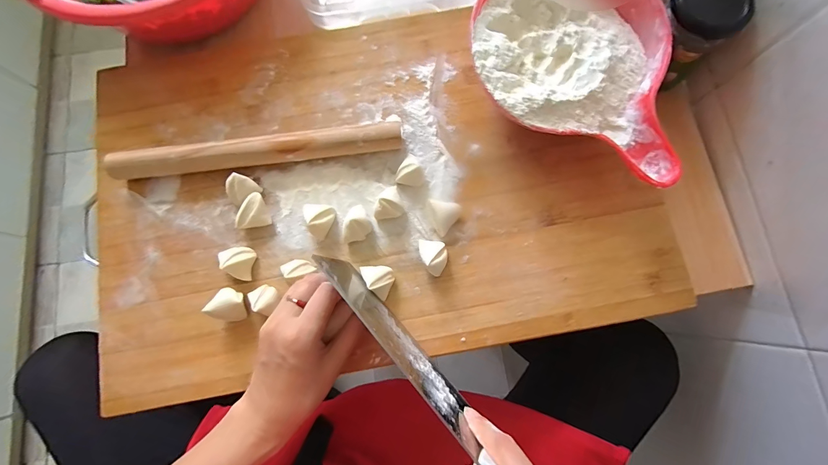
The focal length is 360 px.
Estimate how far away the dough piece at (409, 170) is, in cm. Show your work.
Opposite edges: (409, 154), (409, 186)
True size ≈ 3.0 cm
Apparent size = 186 - 154 = 32 px
Distance from the camera = focal length * true size / apparent size = 360 * 3.0 / 32 = 33.8 cm
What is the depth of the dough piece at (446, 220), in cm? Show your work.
Opposite edges: (441, 200), (441, 237)
True size ≈ 3.4 cm
Apparent size = 237 - 200 = 37 px
Distance from the camera = focal length * true size / apparent size = 360 * 3.4 / 37 = 33.1 cm
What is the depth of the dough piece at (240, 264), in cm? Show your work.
Opposite edges: (217, 257), (257, 257)
True size ≈ 3.6 cm
Apparent size = 257 - 217 = 40 px
Distance from the camera = focal length * true size / apparent size = 360 * 3.6 / 40 = 32.4 cm
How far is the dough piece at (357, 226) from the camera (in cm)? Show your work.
Opposite edges: (357, 205), (357, 241)
True size ≈ 3.3 cm
Apparent size = 241 - 205 = 36 px
Distance from the camera = focal length * true size / apparent size = 360 * 3.3 / 36 = 33.0 cm
